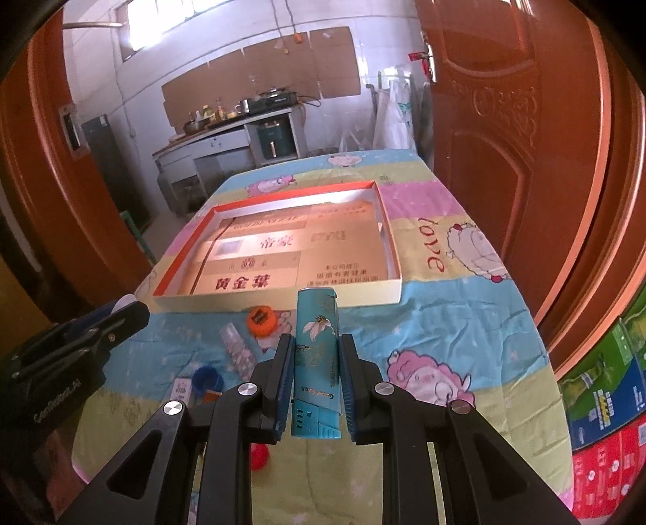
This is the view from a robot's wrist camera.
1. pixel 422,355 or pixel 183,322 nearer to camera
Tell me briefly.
Looks like pixel 422,355.
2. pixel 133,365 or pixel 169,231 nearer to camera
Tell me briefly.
Looks like pixel 133,365.
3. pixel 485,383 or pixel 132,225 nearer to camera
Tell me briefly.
Looks like pixel 485,383.
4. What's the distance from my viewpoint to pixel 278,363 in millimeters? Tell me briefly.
Roughly 95 mm.
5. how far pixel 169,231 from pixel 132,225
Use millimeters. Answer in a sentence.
It's about 790 mm.
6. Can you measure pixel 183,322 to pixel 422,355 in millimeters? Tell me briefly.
Estimated: 268 mm.
